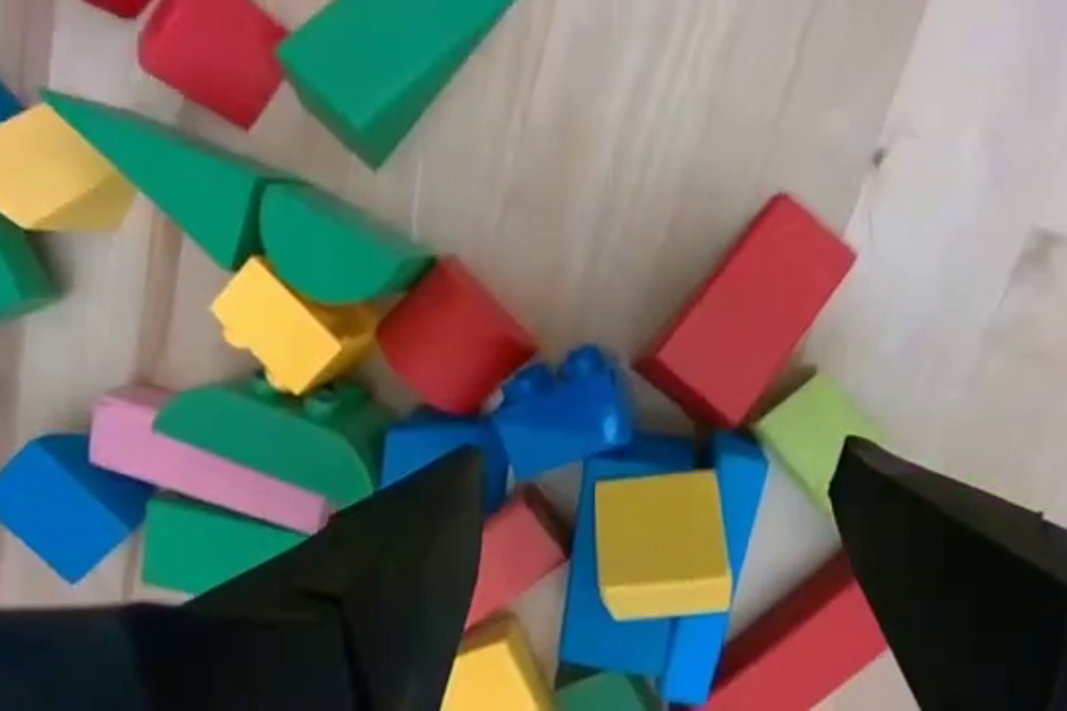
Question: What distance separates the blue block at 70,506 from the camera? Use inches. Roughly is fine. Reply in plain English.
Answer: The blue block at 70,506 has a depth from the camera of 7 in.

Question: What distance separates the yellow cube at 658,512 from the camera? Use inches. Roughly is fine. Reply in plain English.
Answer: The yellow cube at 658,512 has a depth from the camera of 6 in.

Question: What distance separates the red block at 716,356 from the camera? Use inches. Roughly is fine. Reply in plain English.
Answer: The red block at 716,356 has a depth from the camera of 6 in.

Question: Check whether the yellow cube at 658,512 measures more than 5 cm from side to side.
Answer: no

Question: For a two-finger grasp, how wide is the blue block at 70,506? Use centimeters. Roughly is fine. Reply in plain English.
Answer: The blue block at 70,506 is roughly 4 cm across.

